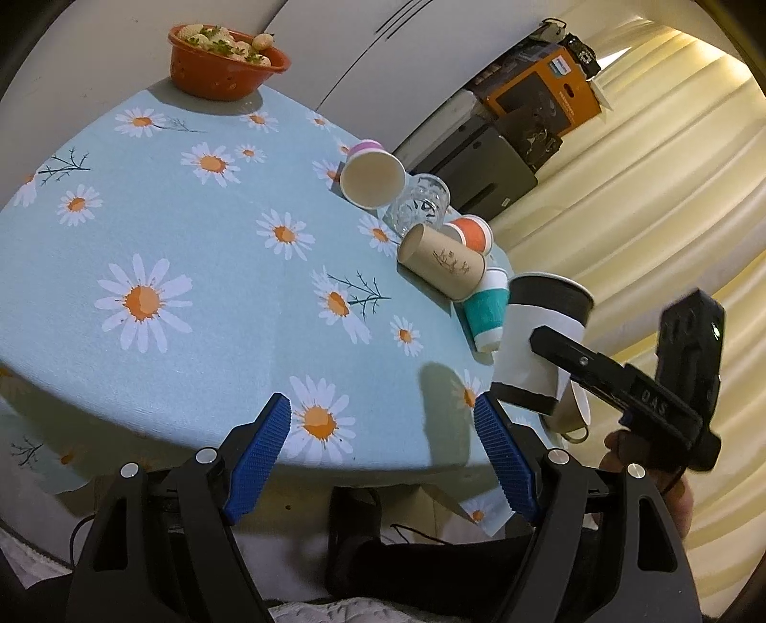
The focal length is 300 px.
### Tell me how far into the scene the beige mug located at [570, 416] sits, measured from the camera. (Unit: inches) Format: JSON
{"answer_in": 14.5}

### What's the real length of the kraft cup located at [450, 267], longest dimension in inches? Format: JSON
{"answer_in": 3.9}

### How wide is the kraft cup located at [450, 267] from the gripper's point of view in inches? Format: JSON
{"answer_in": 2.2}

